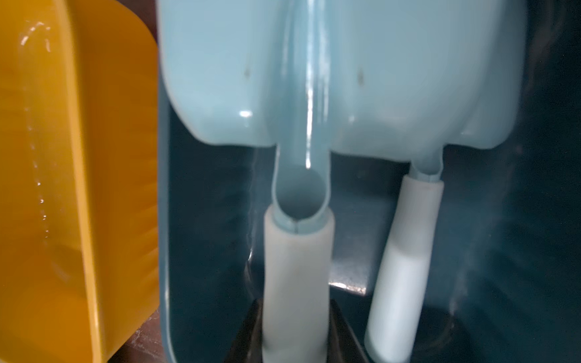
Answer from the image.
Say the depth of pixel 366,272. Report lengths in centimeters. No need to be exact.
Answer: 14 centimeters
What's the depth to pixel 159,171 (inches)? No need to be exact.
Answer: 4 inches
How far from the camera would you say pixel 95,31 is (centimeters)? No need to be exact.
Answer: 11 centimeters
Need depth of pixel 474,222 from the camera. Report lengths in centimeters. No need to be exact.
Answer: 12 centimeters
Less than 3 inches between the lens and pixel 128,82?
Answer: Nope
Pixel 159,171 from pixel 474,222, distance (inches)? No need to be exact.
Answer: 6 inches
